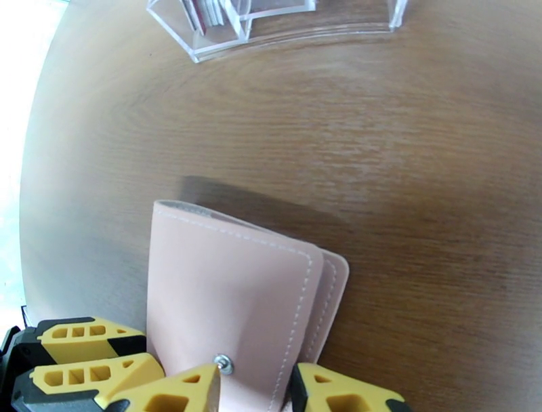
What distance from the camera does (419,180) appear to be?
3.07 inches

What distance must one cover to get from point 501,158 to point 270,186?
0.083 meters

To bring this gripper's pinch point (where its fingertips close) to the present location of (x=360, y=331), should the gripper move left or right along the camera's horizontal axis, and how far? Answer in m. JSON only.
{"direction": "right", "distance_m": 0.030}

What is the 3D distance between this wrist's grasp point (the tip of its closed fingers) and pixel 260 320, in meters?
0.018

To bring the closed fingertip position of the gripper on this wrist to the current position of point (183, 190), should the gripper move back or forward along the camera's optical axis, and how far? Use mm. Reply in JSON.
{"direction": "forward", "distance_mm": 36}

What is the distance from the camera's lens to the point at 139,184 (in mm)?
143

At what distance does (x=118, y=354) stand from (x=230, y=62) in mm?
150

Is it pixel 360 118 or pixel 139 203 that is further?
pixel 139 203

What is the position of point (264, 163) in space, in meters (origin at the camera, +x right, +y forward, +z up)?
(-0.001, 0.105, 0.022)

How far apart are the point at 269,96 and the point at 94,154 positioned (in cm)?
14.4

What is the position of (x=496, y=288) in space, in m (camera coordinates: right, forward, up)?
(0.073, 0.065, -0.020)

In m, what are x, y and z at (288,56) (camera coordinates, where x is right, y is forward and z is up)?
(0.009, 0.097, 0.065)

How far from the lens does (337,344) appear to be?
0.306ft

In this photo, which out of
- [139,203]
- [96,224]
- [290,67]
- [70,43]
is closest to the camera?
[290,67]

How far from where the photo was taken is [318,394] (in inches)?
2.65

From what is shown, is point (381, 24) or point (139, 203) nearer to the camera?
point (381, 24)

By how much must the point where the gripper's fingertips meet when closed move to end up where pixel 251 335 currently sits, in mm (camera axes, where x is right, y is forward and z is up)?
(-7, 2, 11)

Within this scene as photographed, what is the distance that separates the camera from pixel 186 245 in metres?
0.100

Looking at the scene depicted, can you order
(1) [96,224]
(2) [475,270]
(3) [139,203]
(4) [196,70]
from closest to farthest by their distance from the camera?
(2) [475,270] → (4) [196,70] → (3) [139,203] → (1) [96,224]

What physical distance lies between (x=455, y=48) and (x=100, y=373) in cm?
18.4

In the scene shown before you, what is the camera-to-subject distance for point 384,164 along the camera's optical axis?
0.083 metres

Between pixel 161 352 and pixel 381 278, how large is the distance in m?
0.098

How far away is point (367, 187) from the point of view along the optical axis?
0.284 feet

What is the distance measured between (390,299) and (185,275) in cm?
7.2

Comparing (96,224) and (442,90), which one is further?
(96,224)

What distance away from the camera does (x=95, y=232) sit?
17.5 centimetres

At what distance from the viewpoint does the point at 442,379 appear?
73 millimetres
